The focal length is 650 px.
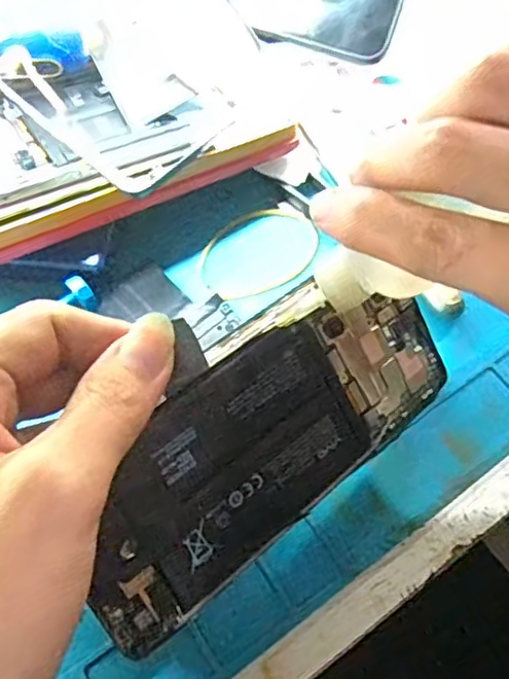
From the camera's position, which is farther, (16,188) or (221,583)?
(16,188)

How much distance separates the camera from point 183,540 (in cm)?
21.8

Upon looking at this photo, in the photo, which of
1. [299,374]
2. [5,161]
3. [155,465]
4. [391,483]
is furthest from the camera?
[5,161]

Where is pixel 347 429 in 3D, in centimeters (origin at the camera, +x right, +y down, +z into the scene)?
(3.5, 3.4, 24.6)

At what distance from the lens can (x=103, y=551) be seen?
0.677ft

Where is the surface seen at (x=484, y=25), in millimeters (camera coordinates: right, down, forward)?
(119, -162, 320)

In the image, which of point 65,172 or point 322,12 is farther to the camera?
point 322,12

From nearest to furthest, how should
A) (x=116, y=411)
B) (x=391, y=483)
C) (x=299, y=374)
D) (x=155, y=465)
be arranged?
(x=116, y=411)
(x=155, y=465)
(x=299, y=374)
(x=391, y=483)

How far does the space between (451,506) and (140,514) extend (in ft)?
0.40

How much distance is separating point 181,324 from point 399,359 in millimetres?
93

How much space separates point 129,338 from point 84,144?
0.11m

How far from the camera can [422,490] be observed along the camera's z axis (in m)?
0.26

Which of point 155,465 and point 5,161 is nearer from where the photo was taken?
point 155,465

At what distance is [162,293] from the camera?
297 millimetres

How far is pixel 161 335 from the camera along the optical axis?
210mm

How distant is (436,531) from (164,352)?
12.8 cm

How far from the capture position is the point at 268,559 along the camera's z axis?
247 millimetres

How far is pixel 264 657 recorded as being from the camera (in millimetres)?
234

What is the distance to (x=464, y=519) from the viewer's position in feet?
0.83

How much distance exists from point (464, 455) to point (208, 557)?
0.11 meters

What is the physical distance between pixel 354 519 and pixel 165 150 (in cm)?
17.4

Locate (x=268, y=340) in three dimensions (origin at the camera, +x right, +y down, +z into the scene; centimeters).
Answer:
(0.5, 0.0, 22.8)

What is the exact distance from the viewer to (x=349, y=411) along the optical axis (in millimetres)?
247
